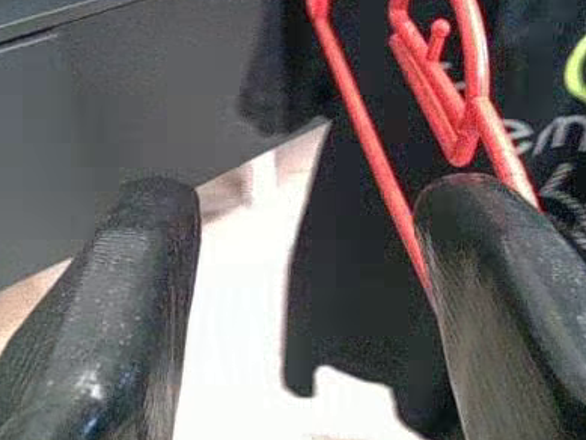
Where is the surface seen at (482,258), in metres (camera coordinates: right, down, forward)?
(0.023, 0.005, 0.076)

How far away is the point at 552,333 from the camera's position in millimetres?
63

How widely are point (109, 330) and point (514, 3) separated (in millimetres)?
325

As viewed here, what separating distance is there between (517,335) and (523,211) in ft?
0.064

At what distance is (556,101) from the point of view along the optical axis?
0.352 m

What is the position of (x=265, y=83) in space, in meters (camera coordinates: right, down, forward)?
(-0.019, -0.096, 0.422)

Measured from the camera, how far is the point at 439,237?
0.300 ft

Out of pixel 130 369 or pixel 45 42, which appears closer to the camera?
pixel 130 369

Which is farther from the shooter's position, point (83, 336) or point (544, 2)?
point (544, 2)

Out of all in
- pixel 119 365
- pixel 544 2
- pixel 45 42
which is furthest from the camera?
pixel 45 42

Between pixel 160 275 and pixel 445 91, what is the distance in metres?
0.180

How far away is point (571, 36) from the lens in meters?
0.325

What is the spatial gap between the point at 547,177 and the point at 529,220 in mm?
340

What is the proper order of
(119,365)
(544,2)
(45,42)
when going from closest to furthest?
1. (119,365)
2. (544,2)
3. (45,42)

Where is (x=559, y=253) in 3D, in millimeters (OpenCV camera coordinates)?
(31, 4, 72)

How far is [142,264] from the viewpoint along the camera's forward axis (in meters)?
0.068

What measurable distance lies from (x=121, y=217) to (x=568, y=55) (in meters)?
0.321

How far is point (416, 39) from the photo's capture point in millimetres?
240

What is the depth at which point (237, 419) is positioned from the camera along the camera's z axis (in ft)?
2.958

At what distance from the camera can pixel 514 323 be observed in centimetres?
6.8

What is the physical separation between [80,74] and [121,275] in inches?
25.82

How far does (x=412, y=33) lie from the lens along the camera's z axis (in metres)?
0.241
